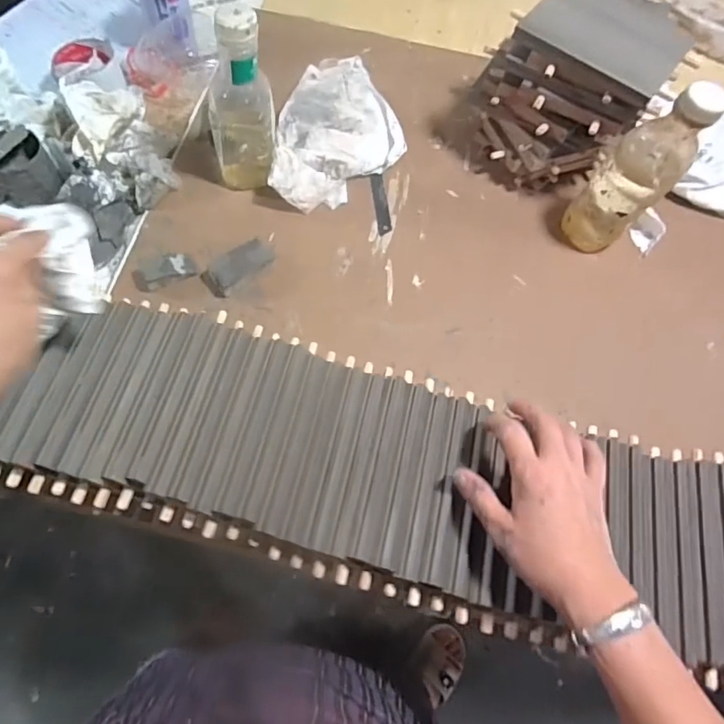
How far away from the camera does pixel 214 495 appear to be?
408 millimetres

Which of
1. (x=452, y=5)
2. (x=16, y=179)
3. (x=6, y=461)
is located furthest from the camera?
(x=452, y=5)

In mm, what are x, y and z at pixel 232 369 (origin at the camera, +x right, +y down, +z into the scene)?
(-115, 6, 449)

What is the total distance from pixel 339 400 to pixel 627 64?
1.501ft

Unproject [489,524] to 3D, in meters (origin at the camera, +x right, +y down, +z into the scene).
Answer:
(0.090, 0.116, 0.390)

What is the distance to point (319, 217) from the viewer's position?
642 mm

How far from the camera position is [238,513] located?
40.4 centimetres

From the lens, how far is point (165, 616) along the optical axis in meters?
1.186

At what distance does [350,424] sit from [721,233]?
1.887ft

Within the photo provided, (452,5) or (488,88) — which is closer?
(488,88)

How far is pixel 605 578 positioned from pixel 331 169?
51.4 cm

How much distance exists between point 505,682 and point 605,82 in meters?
1.234

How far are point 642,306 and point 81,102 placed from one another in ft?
2.349

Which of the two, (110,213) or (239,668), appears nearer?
(239,668)

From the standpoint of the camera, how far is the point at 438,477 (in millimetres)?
438

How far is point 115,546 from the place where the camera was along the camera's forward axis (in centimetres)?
122.3

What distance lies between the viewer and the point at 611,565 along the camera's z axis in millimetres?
372

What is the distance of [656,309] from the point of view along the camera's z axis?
0.668 meters

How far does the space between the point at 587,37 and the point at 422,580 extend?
0.558 m

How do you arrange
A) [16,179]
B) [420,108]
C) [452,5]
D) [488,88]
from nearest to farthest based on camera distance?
[16,179] < [488,88] < [420,108] < [452,5]

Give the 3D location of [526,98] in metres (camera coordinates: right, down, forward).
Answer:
(0.180, -0.295, 0.588)

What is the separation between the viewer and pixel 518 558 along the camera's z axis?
0.377 meters

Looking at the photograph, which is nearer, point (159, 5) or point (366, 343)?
point (366, 343)
